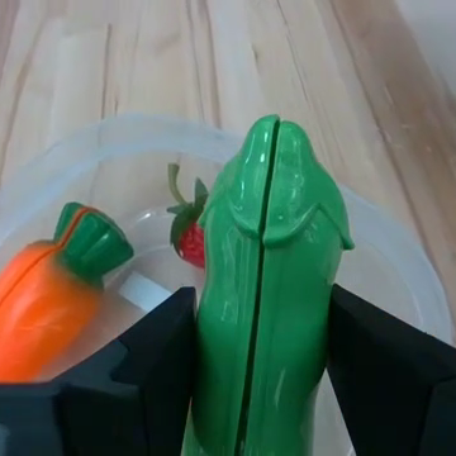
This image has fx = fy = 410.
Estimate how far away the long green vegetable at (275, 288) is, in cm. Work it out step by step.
Real size ≈ 2.8 cm
Edge pixels: (205, 283), (331, 292)
Size in pixels = √((331 - 205)² + (292 - 283)²) = 126 px
Distance = focal length × real size / size in pixels = 410 × 2.8 / 126 = 9.1 cm
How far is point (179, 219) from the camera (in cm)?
16.8
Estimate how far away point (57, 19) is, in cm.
30.4
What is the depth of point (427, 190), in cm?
17.8
